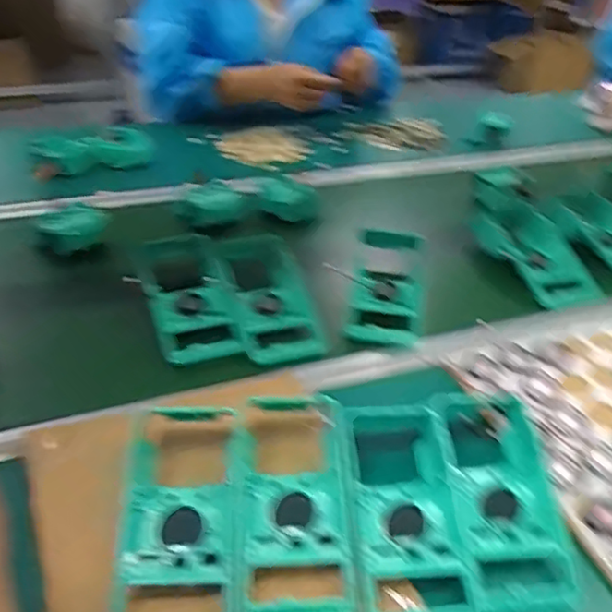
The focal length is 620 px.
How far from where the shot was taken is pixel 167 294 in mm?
721

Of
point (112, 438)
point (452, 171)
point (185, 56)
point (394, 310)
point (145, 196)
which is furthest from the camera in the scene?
point (185, 56)

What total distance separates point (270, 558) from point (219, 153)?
0.83m

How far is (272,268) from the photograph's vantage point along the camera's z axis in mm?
806

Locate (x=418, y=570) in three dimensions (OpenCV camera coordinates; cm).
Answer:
(8.1, 19.0, 43.6)

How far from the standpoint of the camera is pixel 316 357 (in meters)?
0.66

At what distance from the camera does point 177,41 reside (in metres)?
1.18

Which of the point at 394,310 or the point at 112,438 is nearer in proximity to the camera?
the point at 112,438

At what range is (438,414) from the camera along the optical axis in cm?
51.5

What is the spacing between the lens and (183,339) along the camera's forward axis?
26.17 inches

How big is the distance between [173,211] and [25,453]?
463 mm

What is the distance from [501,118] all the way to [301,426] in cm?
88.7

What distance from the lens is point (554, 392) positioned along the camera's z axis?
60.4 centimetres

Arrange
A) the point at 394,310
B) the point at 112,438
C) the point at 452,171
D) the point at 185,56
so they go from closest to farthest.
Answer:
the point at 112,438, the point at 394,310, the point at 452,171, the point at 185,56

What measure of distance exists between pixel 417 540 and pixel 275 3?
1183 mm

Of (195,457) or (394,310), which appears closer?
(195,457)

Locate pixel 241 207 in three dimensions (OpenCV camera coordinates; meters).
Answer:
(-0.093, -0.142, 0.907)

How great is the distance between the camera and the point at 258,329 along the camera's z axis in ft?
2.23

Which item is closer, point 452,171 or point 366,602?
point 366,602

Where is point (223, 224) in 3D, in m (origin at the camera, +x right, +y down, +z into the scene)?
(-0.116, -0.115, 0.887)

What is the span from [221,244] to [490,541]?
0.48m

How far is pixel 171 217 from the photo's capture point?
90.3 centimetres

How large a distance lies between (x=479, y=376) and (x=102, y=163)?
28.79 inches
